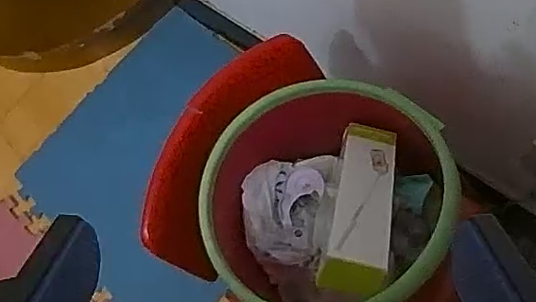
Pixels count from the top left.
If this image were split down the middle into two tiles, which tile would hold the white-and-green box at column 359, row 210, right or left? right
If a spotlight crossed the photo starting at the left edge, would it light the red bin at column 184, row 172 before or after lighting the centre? before
